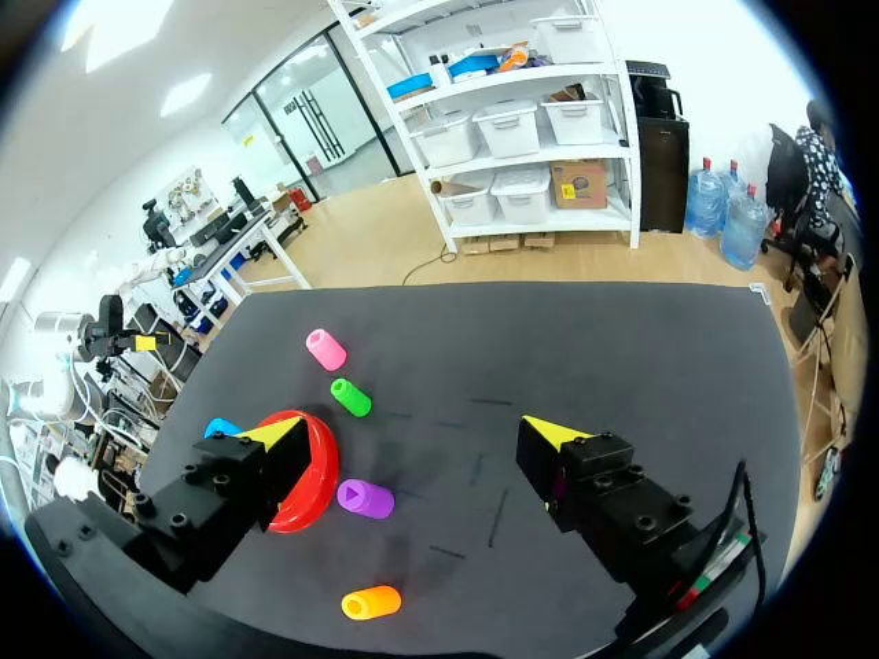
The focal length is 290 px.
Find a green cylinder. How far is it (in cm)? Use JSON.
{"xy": [355, 401], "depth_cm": 31.8}
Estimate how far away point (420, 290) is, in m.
0.456
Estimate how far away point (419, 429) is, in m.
0.300
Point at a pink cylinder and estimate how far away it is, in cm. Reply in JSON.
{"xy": [322, 343], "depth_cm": 38.3}
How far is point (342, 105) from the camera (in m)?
2.635
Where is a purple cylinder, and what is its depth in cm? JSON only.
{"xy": [361, 497], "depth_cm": 21.3}
